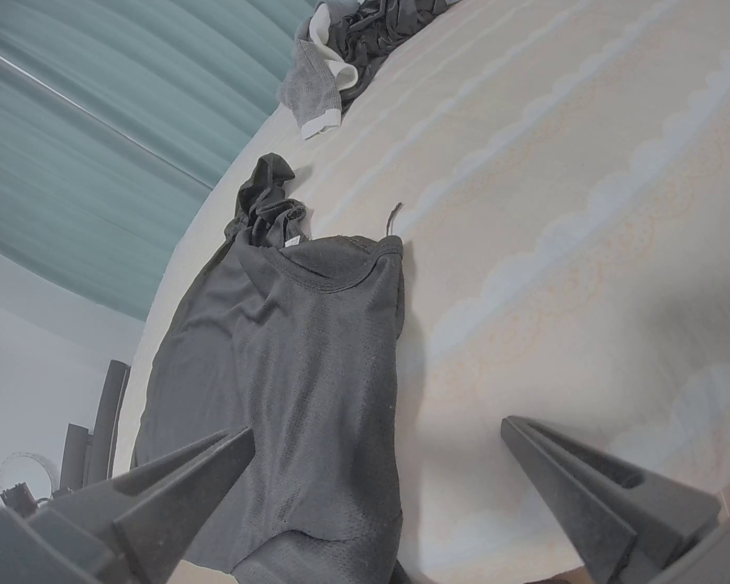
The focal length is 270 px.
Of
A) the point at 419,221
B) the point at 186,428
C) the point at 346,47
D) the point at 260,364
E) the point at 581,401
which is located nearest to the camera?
the point at 581,401

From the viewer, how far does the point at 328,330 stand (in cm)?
16.1

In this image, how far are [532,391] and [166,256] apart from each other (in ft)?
7.993

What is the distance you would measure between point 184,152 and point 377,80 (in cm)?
164.8

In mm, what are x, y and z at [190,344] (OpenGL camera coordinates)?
(-267, -80, -369)

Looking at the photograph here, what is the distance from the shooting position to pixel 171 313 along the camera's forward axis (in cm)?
60.2

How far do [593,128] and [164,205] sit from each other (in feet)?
7.125

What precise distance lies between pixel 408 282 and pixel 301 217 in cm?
16.0

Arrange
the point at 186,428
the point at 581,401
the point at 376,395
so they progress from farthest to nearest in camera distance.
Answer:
1. the point at 186,428
2. the point at 376,395
3. the point at 581,401

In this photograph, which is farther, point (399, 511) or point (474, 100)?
point (474, 100)

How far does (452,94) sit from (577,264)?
183 mm

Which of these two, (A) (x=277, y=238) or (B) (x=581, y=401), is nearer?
(B) (x=581, y=401)

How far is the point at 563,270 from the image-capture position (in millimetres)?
89

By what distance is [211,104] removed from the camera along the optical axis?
123.2cm

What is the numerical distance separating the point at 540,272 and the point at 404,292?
0.066 meters

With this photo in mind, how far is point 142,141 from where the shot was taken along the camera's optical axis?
1.237 m

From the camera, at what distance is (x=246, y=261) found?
24.0 cm

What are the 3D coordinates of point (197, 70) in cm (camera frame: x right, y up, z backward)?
(-91.1, 119.9, -107.2)

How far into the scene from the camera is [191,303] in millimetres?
429

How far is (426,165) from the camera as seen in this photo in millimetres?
171

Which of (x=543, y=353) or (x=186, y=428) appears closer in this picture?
(x=543, y=353)

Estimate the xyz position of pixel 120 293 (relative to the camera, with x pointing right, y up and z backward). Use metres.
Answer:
(-2.213, -0.011, -1.944)

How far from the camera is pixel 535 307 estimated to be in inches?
3.59
